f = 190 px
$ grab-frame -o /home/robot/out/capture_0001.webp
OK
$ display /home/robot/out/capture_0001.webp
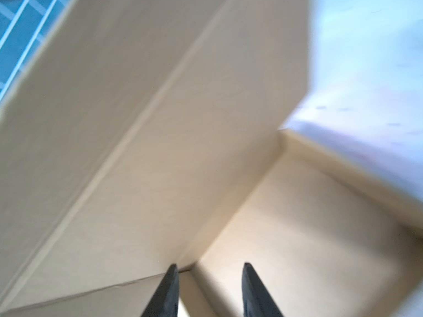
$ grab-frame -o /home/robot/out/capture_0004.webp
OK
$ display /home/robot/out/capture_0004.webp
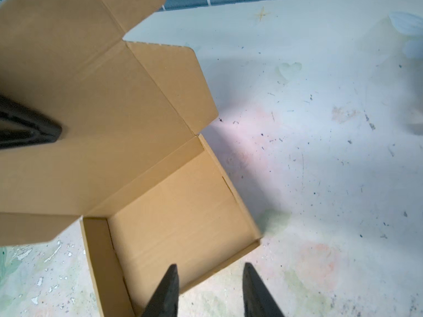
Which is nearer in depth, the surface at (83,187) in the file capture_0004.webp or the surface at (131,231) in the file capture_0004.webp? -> the surface at (83,187) in the file capture_0004.webp
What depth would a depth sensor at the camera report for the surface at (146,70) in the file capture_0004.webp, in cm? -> about 14.3 cm
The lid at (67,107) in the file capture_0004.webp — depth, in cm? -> about 13.1 cm
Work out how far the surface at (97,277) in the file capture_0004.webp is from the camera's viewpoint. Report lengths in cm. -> about 22.4 cm
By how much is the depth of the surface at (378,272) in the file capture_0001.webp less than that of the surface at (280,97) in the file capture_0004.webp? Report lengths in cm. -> 13.0 cm
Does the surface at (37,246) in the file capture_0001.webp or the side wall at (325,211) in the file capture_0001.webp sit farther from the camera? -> the side wall at (325,211) in the file capture_0001.webp
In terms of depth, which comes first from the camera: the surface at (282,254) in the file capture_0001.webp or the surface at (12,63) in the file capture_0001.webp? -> the surface at (282,254) in the file capture_0001.webp
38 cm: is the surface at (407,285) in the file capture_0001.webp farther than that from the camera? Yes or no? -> no
